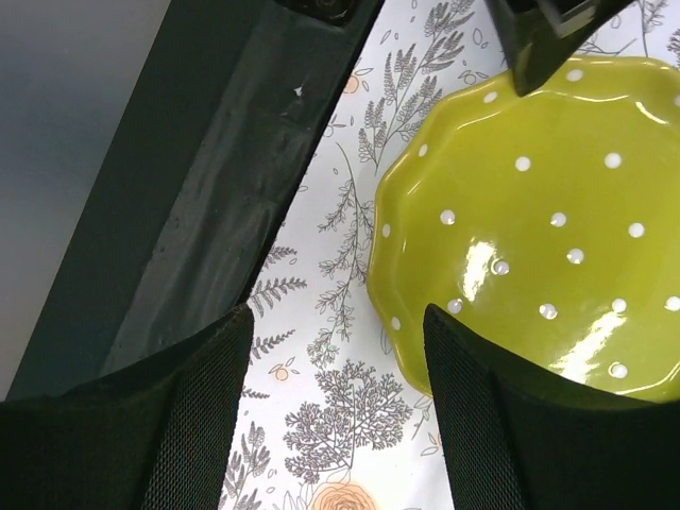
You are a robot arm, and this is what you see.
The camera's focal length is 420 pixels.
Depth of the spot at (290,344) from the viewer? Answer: 9.8 inches
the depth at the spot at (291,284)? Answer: 9.7 inches
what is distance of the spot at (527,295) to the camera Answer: 8.5 inches
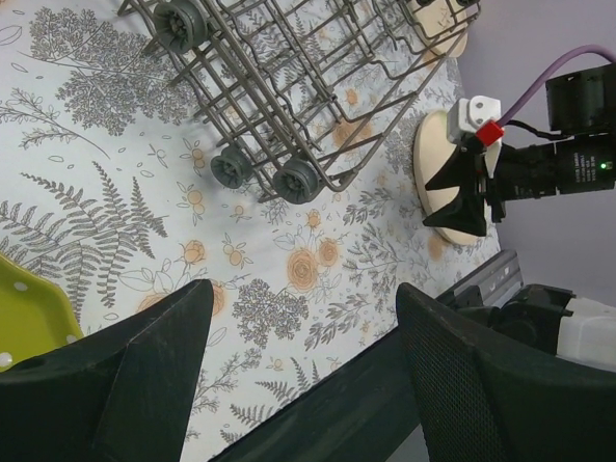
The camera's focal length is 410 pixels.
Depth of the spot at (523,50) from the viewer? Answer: 27.3 inches
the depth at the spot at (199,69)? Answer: 13.5 inches
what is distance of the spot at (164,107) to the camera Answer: 12.6 inches
